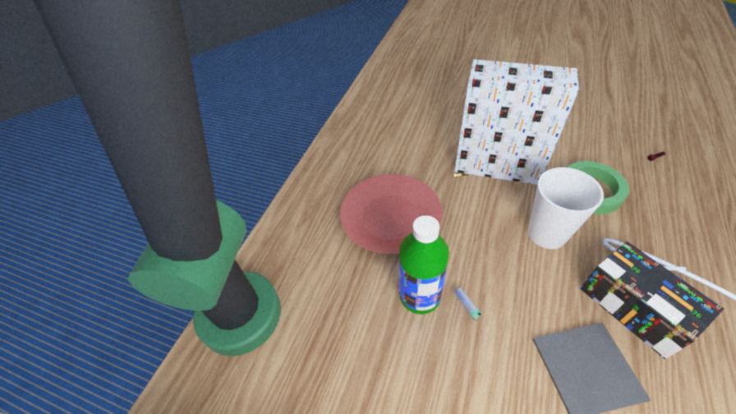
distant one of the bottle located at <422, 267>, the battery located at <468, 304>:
battery
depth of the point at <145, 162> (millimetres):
269
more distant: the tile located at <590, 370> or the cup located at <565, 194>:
cup
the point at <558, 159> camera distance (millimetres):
740
